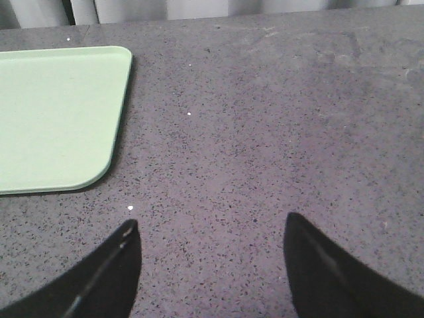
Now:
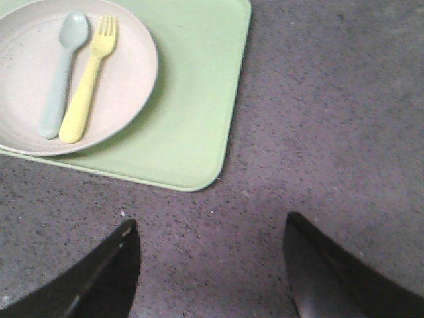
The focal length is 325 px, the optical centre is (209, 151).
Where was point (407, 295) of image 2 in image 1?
on the gripper
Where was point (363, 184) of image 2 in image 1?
[241, 150]
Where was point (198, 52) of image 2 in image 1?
[90, 92]
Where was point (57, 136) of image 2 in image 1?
out of view
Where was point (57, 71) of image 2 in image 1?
out of view
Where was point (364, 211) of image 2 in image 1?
[245, 168]
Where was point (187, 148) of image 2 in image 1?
[80, 157]
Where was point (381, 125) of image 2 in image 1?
[249, 108]
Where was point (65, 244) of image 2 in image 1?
out of view
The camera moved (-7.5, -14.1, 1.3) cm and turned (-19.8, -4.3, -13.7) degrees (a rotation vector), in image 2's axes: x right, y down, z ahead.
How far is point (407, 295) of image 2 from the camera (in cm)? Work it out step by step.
Same point in image 1: it moves with the camera, so can't triangulate
Depth by eye ≈ 6.6 cm
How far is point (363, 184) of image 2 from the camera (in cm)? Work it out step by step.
Same point in image 1: (241, 150)
Lens distortion: small
Corrected for the turn = (241, 150) rotated by (19.8, 4.3, 13.7) degrees = (282, 45)
Shift in y = 45 − 184 = -139 px
Pixels from centre = 45 − 151 = -106 px
Depth = (focal length × move down − pixels from centre × move ahead) ÷ shift = (325 × (-14.1) − (-106) × 1.3) ÷ (-139) = (-4582.5 − (-137.8)) ÷ (-139) = -4444.7 ÷ (-139) = 32.0 cm
